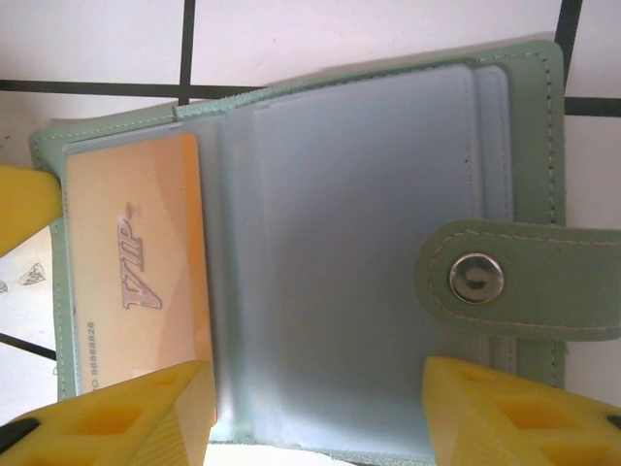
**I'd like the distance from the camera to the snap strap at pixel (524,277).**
Around 7.1 cm.

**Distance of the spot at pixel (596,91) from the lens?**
It's roughly 8.3 cm from the lens.

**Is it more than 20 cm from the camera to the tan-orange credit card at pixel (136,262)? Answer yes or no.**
no

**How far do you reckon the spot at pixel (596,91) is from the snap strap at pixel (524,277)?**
I get 4.7 cm.

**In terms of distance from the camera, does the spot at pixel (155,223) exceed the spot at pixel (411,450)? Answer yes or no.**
yes

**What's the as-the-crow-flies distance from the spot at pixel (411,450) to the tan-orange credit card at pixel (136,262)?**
It's about 9.4 cm.

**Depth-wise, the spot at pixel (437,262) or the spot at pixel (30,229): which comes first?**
The spot at pixel (437,262) is closer to the camera.

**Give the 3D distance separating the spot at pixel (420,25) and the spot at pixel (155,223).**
Estimated: 9.0 cm.

